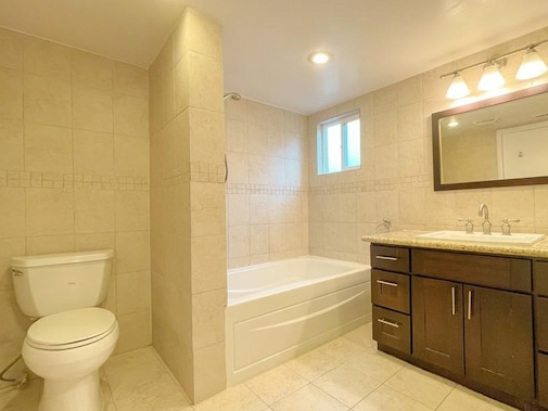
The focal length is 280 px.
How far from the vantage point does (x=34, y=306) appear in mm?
1721

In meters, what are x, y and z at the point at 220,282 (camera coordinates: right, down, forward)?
(-0.29, 0.44, 1.65)

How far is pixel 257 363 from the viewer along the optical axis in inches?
70.3

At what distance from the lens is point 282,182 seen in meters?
3.07

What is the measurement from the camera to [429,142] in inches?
84.6

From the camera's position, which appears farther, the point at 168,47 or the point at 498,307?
the point at 168,47

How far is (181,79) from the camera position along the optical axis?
167 centimetres

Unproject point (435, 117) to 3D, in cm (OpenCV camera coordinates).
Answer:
(126, -68, 208)

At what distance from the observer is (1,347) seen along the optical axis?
1.81m

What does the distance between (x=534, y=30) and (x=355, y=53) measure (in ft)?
3.59

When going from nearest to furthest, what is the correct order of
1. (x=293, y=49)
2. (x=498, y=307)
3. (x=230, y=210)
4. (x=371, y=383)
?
(x=498, y=307) → (x=371, y=383) → (x=293, y=49) → (x=230, y=210)

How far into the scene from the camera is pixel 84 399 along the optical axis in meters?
1.45

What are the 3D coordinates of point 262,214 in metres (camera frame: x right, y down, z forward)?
(-0.10, 0.09, 2.92)

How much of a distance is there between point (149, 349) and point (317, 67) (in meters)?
2.49

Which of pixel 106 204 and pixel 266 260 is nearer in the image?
pixel 106 204

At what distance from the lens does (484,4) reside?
4.72 feet

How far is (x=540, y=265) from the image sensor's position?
1.19 meters

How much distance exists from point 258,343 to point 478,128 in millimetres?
2103

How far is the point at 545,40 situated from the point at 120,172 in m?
2.88

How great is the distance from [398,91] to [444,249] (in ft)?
4.93

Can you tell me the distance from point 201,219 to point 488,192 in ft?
6.26

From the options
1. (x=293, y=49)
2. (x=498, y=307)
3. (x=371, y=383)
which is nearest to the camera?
(x=498, y=307)

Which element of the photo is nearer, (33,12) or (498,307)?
(498,307)
